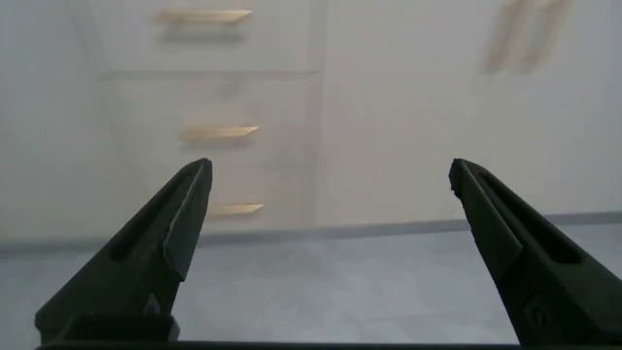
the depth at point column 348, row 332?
81 cm
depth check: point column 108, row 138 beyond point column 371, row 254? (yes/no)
No
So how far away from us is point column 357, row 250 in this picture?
100 cm
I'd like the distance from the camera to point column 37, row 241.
83 cm
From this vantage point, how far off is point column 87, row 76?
58 cm
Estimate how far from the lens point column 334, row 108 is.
68 cm
